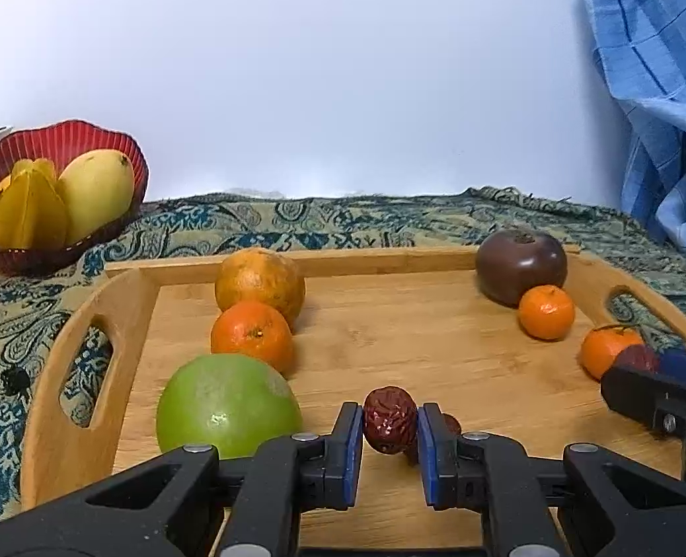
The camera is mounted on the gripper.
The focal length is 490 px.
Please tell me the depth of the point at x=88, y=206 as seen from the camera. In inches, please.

16.2 inches

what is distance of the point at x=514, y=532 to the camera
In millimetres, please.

62 millimetres

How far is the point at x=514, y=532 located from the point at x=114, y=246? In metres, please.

0.409 metres

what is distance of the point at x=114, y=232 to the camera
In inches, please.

17.1 inches

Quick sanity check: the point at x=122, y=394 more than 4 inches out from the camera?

yep

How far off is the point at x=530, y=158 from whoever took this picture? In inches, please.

29.6 inches

